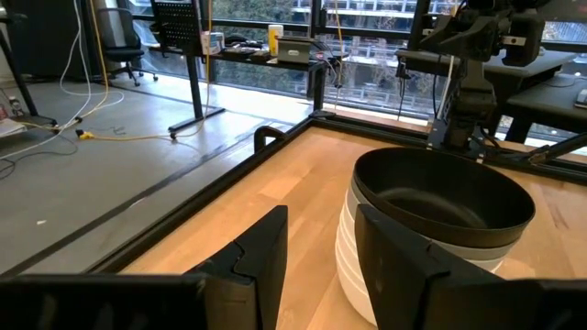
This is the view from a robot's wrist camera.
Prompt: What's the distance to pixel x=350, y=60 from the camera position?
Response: approx. 326.6 centimetres

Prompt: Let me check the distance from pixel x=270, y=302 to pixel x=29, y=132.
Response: approx. 349.8 centimetres

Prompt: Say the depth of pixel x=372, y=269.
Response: approx. 8.7 centimetres

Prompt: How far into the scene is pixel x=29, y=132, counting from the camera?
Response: approx. 262.0 centimetres

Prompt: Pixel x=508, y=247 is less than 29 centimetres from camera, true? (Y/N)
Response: Y

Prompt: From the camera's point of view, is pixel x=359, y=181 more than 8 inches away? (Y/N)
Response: Y

